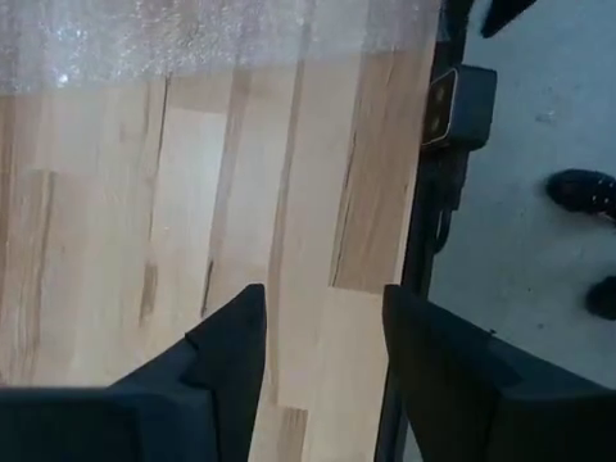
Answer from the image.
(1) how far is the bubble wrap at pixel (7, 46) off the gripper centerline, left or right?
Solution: Left 214 mm
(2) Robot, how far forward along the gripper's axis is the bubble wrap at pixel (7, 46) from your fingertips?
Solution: 225 mm
